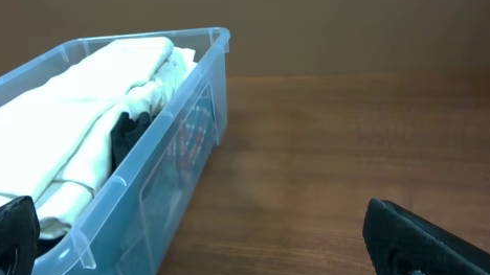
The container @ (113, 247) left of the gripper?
Yes.
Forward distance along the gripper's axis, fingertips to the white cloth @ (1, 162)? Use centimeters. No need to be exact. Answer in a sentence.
Ignoring sideways offset, the white cloth @ (1, 162) is ahead of the fingertips along the approach axis by 14 centimeters.
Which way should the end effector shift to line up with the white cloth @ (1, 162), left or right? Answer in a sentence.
From the hand's current position, the white cloth @ (1, 162) is to the left.
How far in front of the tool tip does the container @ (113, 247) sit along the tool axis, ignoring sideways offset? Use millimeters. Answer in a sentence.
In the gripper's forward direction, the gap from the tips to the container @ (113, 247) measures 70 millimeters.
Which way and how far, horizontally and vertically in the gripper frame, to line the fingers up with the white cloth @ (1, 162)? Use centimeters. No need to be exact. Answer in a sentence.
The alignment correction needed for the white cloth @ (1, 162) in the gripper frame is 16 centimeters to the left and 9 centimeters down.
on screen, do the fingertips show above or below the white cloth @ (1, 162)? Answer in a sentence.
The fingertips appear below the white cloth @ (1, 162) in the frame.
